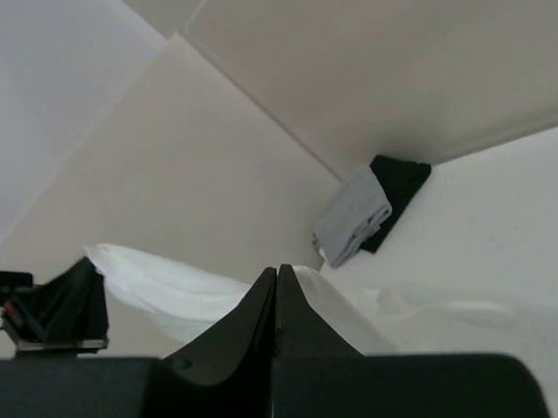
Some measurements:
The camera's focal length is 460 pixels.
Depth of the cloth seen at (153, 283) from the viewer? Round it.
about 0.25 m
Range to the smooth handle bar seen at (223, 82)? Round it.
smooth handle bar not visible
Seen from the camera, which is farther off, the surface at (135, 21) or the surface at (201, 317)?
the surface at (135, 21)
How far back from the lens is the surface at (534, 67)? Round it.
about 0.68 m
